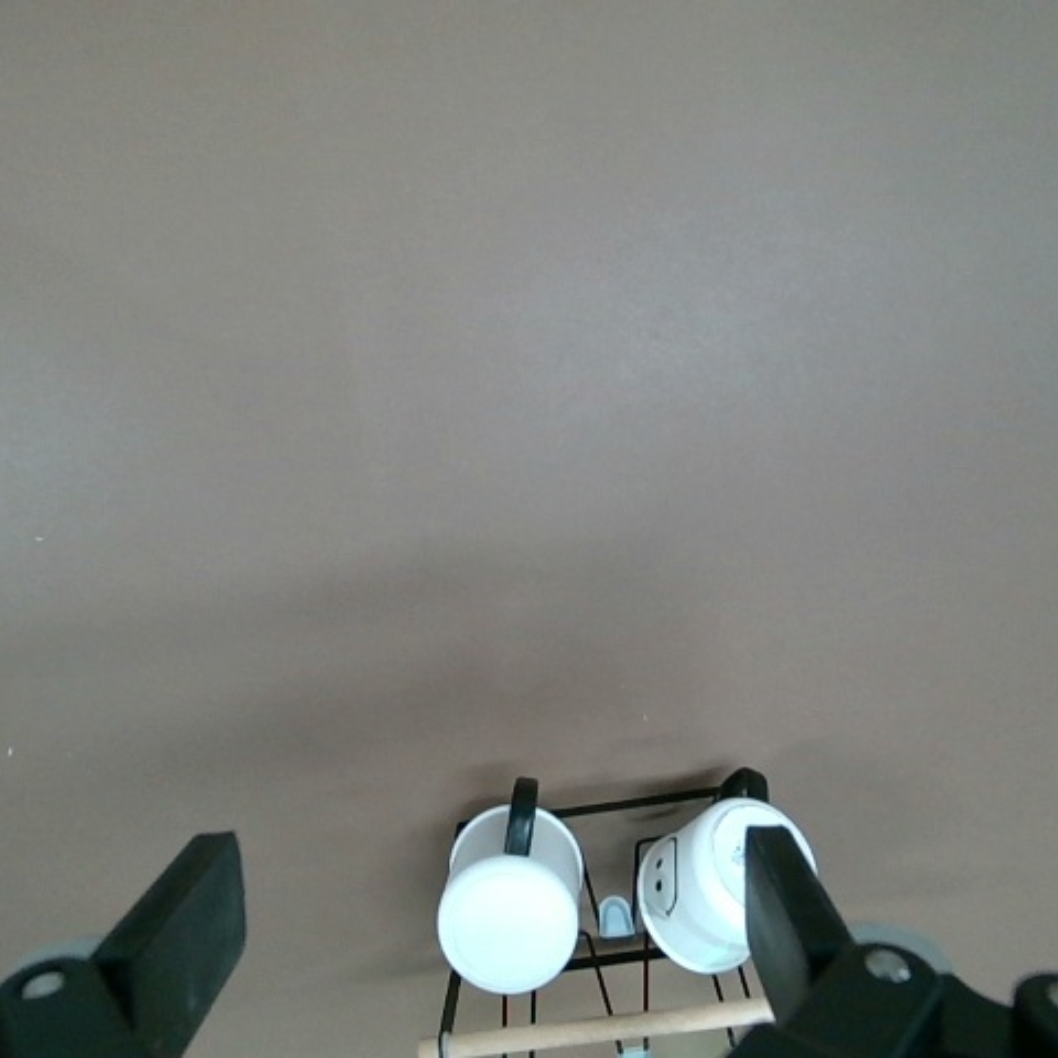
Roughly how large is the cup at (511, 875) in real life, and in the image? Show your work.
Physical span: about 13.0 cm
Edge pixels: (502, 993), (520, 778)
Span in the image = sqrt((520 - 502)^2 + (993 - 778)^2) = 216 px
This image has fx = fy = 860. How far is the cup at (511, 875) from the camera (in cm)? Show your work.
Depth = focal length * physical span / span in the image = 860 * 13.0 / 216 = 51.8 cm
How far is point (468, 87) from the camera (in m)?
0.591
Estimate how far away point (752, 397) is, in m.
0.623
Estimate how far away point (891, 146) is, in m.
0.597
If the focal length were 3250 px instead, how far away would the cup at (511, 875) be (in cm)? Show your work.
Depth = focal length * physical span / span in the image = 3250 * 13.0 / 216 = 195.6 cm
